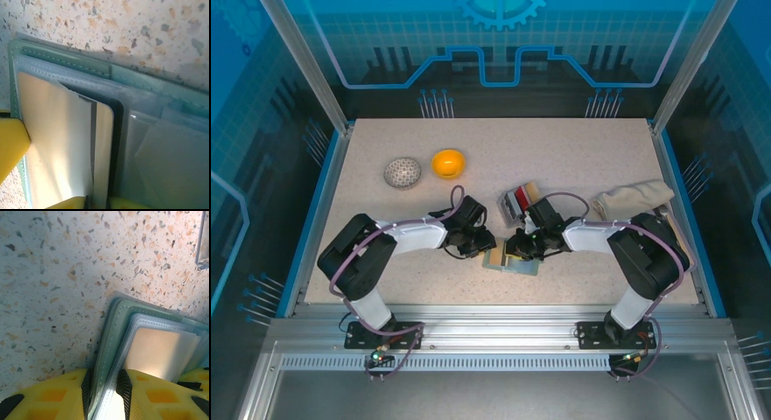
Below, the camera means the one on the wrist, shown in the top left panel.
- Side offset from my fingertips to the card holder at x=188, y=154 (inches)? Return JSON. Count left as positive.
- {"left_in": -1}
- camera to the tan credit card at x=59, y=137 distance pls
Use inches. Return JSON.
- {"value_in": 4}
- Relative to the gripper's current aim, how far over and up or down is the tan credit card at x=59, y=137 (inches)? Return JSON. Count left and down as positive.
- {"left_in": 1, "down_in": -1}
